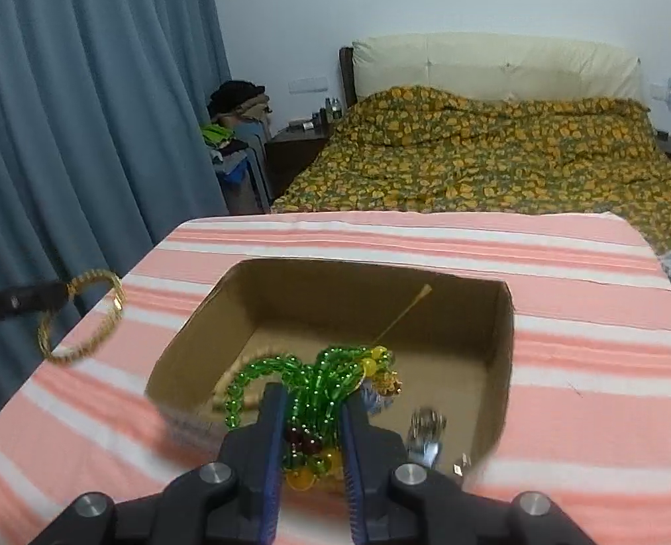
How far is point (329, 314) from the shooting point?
0.414m

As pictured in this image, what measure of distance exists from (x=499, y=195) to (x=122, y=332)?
3.936ft

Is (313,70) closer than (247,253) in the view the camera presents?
No

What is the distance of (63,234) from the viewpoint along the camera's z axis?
3.872 ft

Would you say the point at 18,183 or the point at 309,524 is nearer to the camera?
the point at 309,524

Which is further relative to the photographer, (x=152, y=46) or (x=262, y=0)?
(x=262, y=0)

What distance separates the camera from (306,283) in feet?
1.316

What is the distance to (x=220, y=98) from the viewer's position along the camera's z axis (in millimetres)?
2092

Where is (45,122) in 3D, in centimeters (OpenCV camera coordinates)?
(-96.8, -52.2, 106.1)

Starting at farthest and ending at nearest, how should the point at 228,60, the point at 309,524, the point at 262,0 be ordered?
the point at 228,60 → the point at 262,0 → the point at 309,524

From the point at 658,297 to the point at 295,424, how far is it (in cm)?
47.9

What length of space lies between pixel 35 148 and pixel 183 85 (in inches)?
37.43

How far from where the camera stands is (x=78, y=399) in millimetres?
392

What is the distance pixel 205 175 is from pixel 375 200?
87.6cm

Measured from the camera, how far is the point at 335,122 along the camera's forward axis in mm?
2145

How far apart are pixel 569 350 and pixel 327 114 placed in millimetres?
2079

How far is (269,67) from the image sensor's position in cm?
212.2

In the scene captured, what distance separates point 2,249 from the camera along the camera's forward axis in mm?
947

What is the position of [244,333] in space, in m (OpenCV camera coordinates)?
(-0.099, 0.066, 0.433)

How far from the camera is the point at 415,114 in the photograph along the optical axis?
171.0 cm

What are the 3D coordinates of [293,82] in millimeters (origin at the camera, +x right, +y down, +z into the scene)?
(-224, -1083, 2144)

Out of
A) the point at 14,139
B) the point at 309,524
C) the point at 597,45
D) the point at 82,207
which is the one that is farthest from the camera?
the point at 597,45

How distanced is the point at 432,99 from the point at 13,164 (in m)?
1.693
